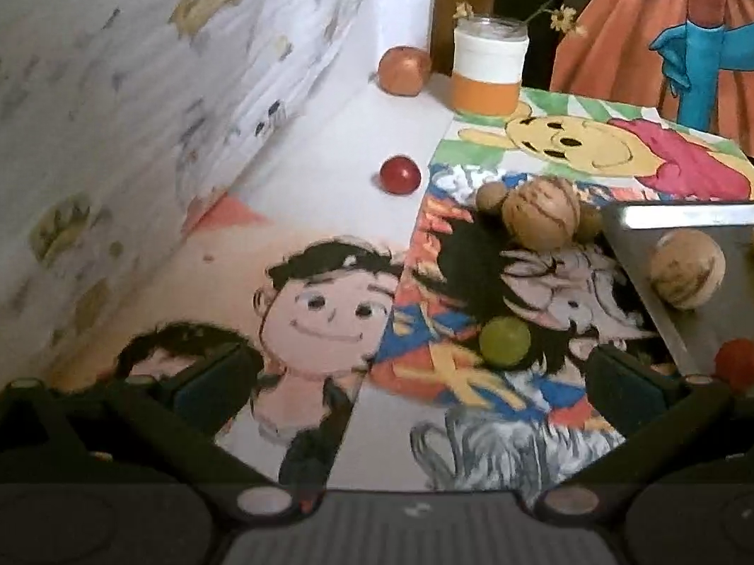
> With the red ball as the goal, is the required motion of the red fruit seen at column 740, row 359 to the left or to the right in the image?
left
> What camera-frame translation would place the red fruit seen at column 740, row 359 exactly where the apple seen at column 404, row 71 is (left/right, up/down, forward/back)? Report lengths in cm.
left 19.2 centimetres, up 25.0 centimetres, forward 35.4 centimetres
> Looking at the apple, would the red ball have to come closer to the camera or go farther from it to end up there?
farther
> Estimate the width of the apple: is it above 3 centimetres? Yes or no?
yes
> Looking at the frame, which way is the apple from the red ball, up or down?
up
